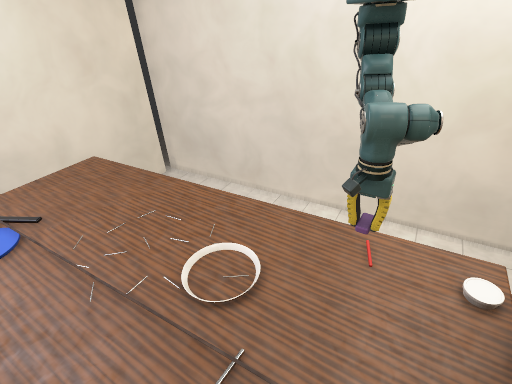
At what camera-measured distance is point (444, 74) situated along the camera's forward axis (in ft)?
5.656

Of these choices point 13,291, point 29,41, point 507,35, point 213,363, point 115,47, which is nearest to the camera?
point 213,363

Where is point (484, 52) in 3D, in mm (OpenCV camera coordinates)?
(1271, -776, 1588)

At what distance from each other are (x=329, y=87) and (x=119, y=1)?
2.009 metres

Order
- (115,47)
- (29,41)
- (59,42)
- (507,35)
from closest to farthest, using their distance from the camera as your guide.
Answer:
(507,35) → (29,41) → (59,42) → (115,47)

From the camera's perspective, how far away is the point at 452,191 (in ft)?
6.591

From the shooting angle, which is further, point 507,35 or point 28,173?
point 28,173

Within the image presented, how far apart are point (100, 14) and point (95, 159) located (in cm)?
141.5

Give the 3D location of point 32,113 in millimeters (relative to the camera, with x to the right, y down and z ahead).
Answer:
(-1677, -589, 2142)

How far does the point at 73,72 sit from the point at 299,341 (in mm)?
2628

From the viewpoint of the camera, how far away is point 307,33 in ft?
6.578

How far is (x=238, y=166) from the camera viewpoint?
9.621ft

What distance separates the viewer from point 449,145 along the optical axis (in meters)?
1.886

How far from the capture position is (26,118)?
2117mm

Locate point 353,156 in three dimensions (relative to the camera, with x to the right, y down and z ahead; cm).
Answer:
(77.1, -28.1, 225.7)

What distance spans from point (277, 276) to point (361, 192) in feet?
1.521

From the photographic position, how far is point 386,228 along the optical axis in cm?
229.0

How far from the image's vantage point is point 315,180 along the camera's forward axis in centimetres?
254.1

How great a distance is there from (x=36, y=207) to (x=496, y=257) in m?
2.804

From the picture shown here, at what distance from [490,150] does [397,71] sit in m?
0.760

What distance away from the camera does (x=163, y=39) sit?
2.660m

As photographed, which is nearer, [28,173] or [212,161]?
[28,173]
